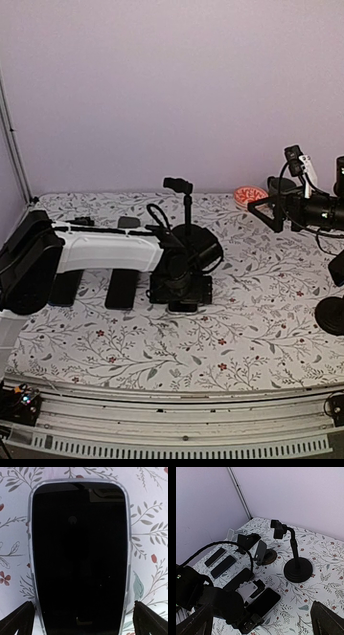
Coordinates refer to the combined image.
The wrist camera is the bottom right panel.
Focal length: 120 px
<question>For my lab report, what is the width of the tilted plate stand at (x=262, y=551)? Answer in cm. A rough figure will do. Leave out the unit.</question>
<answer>9</answer>
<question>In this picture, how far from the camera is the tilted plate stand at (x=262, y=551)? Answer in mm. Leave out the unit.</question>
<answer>499</answer>
